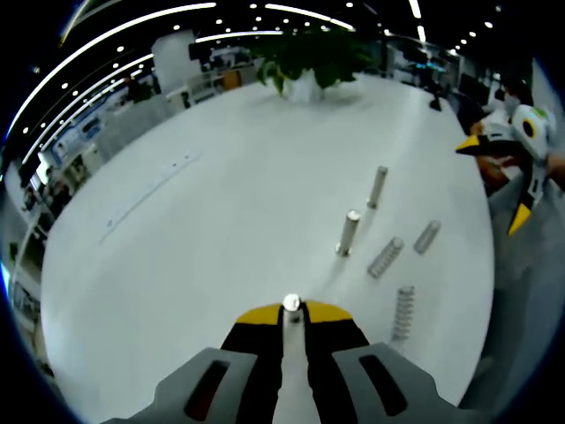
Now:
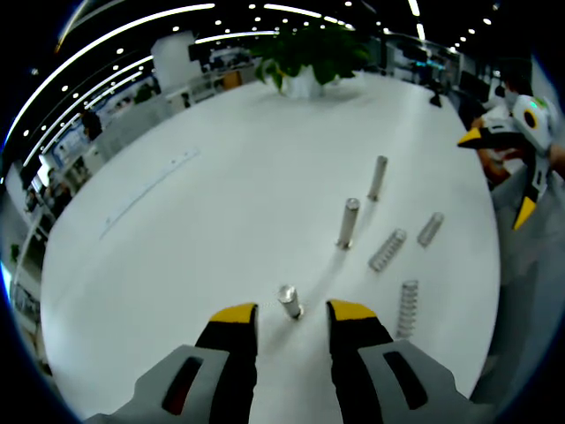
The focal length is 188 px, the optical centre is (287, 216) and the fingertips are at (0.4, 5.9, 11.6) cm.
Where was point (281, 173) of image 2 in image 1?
[282, 179]
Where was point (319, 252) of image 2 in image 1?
[318, 259]
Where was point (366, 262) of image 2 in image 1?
[365, 269]
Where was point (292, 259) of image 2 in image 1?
[293, 266]
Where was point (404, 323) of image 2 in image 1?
[401, 327]
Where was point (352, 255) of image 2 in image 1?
[352, 262]
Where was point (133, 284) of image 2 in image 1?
[136, 288]
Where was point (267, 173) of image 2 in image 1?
[269, 179]
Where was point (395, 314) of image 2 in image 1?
[391, 319]
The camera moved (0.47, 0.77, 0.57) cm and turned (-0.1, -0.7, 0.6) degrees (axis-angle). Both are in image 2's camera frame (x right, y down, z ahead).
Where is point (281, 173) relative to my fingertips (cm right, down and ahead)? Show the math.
Match in image 1: (282, 179)
Lens distortion: small
Without the rotation = (282, 179) rotated by (0.1, 0.7, -0.6) degrees = (284, 179)
Parallax in y = 179 - 173 = 6 px, too small to triangulate
Estimated depth ≈ 26.7 cm
Right of the camera ≈ -1.0 cm
Down from the camera ≈ -6.2 cm
From the fingertips = (right, down, depth) - fingertips = (-1.0, -6.2, 26.7) - (0.4, 5.9, 11.6) = (-1.4, -12.1, 15.1) cm
Between the fingers? no
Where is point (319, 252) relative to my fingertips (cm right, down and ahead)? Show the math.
Match in image 1: (318, 259)
Lens distortion: small
Without the rotation = (318, 259) rotated by (0.1, 0.7, -0.6) degrees = (321, 258)
Parallax in y = 258 - 252 = 6 px, too small to triangulate
Estimated depth ≈ 17.9 cm
Right of the camera = (x - centre x) · depth / focal length = (319 - 287) · 17.9 / 188 = 3.0 cm
Down from the camera = (y - centre y) · depth / focal length = (252 - 216) · 17.9 / 188 = 3.4 cm
From the fingertips = (right, down, depth) - fingertips = (3.0, 3.4, 17.9) - (0.4, 5.9, 11.6) = (2.6, -2.5, 6.3) cm
Between the fingers? no
